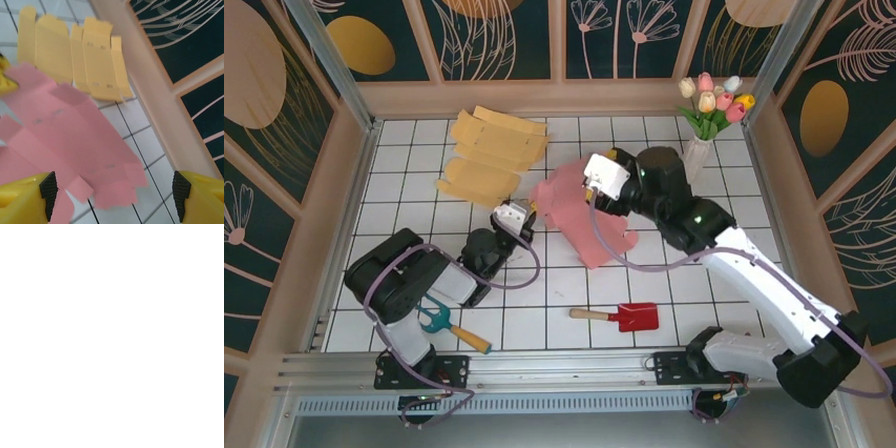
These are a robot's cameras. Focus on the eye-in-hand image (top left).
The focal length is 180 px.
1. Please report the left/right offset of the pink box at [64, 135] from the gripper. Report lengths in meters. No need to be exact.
Roughly 0.08 m left for the pink box at [64, 135].
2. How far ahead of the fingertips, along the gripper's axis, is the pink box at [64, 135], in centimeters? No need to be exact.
19 cm along the approach axis.
